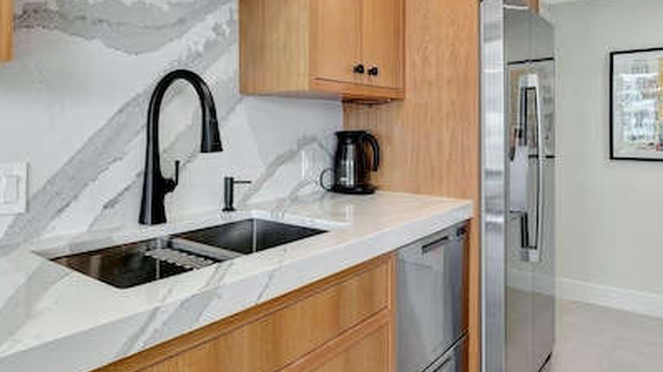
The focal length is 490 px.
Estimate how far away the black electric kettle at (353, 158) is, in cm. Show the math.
Edge pixels: (350, 129), (350, 194)
Real span ~ 31.1 cm
Span in pixels = 194 - 129 = 65 px
Depth = focal length * real span / span in pixels = 490 * 31.1 / 65 = 234.4 cm
